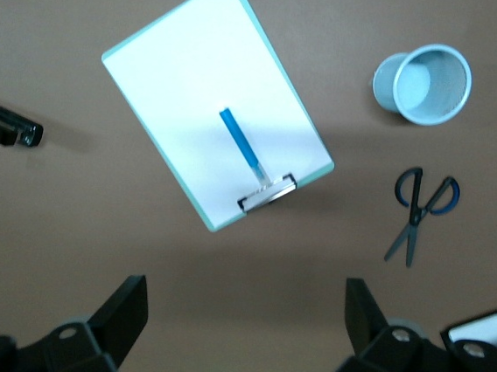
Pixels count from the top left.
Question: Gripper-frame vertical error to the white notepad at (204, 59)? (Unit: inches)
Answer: up: 6.7 inches

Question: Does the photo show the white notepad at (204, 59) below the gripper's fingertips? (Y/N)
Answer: N

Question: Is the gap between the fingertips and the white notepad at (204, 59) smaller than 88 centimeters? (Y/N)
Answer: Y

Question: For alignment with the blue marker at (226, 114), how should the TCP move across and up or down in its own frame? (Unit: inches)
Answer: left: 2.0 inches; up: 3.6 inches

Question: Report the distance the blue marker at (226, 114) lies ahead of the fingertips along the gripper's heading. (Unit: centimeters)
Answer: 33.4 centimeters

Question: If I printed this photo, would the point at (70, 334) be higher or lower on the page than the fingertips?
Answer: lower

